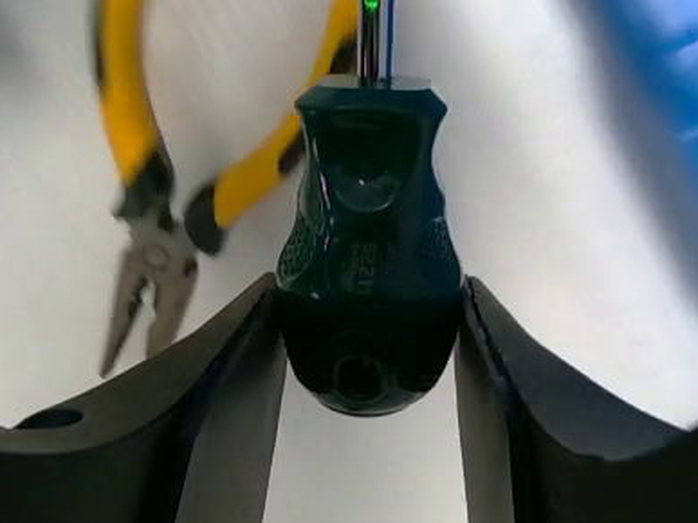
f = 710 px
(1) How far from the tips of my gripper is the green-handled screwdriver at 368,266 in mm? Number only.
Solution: 28
